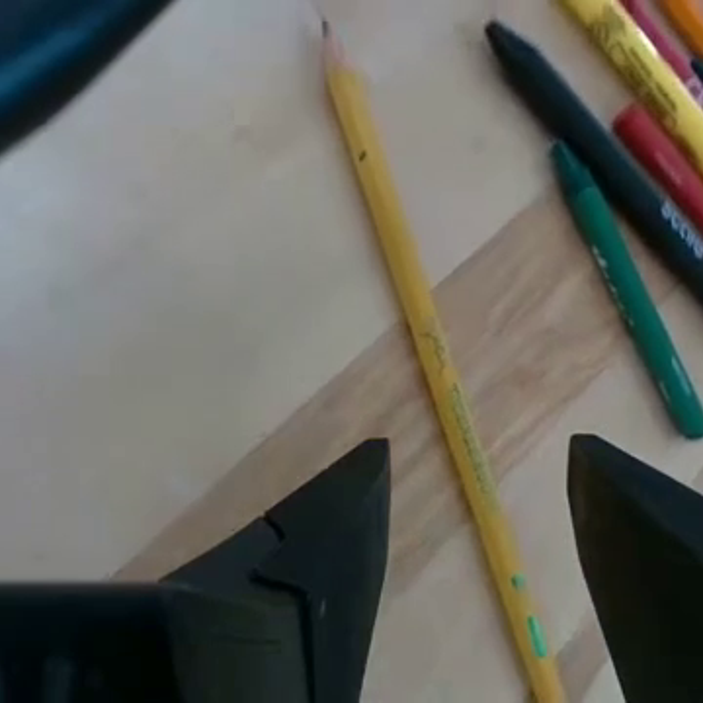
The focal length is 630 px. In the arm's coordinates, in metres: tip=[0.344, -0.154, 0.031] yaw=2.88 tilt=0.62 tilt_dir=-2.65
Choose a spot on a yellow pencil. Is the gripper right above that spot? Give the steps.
Yellow pencil: at (422, 354)
Going straight down, the gripper lands at: (398, 452)
Gap right in the picture ≈ 0.005 m
Gap up in the picture ≈ 0.022 m
Picture right, in the arm's axes = (cos(yaw), sin(yaw)) = (cos(2.88), sin(2.88)) = (-0.966, 0.259)
Picture up, in the arm's axes = (-sin(yaw), cos(yaw)) = (-0.259, -0.966)
Move = gap right × picture right + gap up × picture up = 0.005 × (-0.966, 0.259) + 0.022 × (-0.259, -0.966) = (-0.011, -0.020) m
New position = tip + move = (0.344, -0.154) + (-0.011, -0.020) = (0.333, -0.174) m
Distance to move = √((-0.011)² + (-0.020)²) = 0.023 m
Lined up (within 0.02 m)? 0.023 ≥ 0.02, so no
